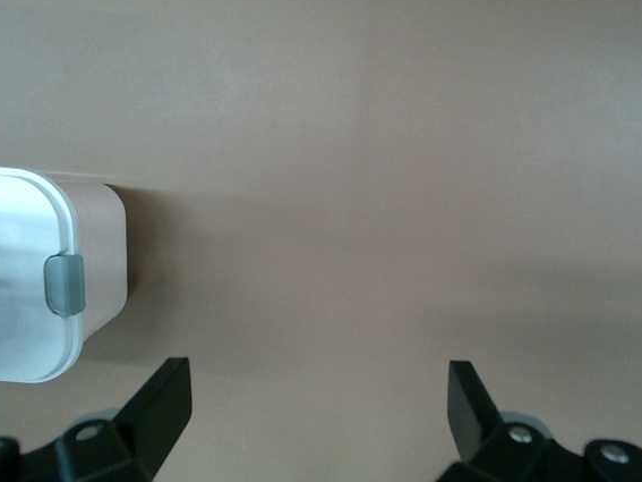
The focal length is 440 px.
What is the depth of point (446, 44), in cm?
54.0
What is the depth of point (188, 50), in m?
0.567
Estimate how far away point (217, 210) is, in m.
0.594
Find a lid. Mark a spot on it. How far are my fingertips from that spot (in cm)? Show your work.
Where the fingertips would meet: at (325, 371), depth: about 16.4 cm
Lid: at (35, 261), depth: about 45.0 cm
Forward = object depth - fingertip depth = 45.0 - 16.4 = 28.6 cm
Right of the fingertips: about -31.9 cm
Down from the fingertips: about -0.8 cm
Distance = sqrt(forward^2 + right^2 + down^2) = sqrt(28.6^2 + (-31.9)^2 + (-0.8)^2) = 42.9 cm
